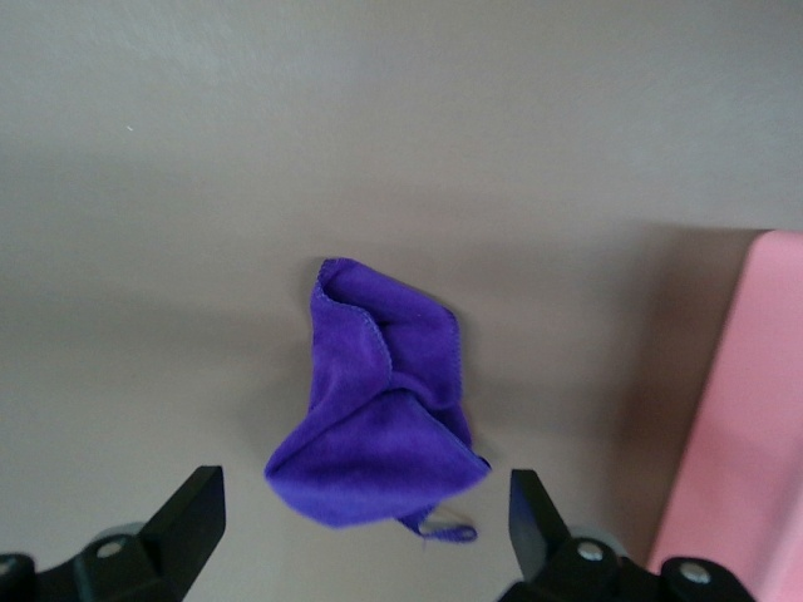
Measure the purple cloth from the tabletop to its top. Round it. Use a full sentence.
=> The purple cloth stands 7 cm high.
